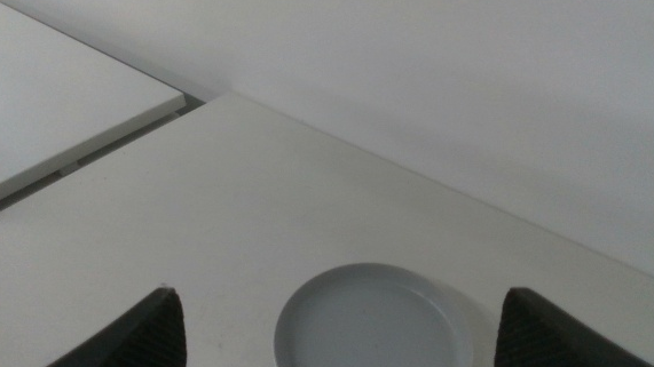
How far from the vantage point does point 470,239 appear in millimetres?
622

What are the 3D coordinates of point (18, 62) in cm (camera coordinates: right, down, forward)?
(-59.0, -23.2, 98.6)

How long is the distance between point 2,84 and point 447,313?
866 millimetres

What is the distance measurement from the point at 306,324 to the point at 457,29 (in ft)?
1.168

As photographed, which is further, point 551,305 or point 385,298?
point 385,298

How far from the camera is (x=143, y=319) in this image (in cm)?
9.6

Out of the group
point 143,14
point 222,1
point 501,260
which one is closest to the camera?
point 501,260

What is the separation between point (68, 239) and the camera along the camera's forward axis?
0.629 metres

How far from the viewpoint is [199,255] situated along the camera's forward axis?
604 mm

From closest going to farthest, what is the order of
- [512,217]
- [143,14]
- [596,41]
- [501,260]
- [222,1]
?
[596,41]
[501,260]
[512,217]
[222,1]
[143,14]

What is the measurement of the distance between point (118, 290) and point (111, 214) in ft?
0.425

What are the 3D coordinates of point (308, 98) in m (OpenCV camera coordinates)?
(-0.028, -0.130, 0.795)

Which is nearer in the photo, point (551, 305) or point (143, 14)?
point (551, 305)

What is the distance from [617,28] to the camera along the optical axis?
0.474m

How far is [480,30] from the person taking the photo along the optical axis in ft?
1.832

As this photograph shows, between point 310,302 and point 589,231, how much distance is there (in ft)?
1.074

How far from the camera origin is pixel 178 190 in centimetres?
69.3

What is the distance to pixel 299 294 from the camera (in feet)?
1.793

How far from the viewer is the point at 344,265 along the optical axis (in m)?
0.573

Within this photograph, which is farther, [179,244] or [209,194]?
[209,194]

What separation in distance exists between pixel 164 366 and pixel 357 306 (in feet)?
1.506

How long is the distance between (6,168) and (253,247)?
404 millimetres

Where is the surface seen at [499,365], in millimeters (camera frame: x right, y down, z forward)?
(39, 41, 119)
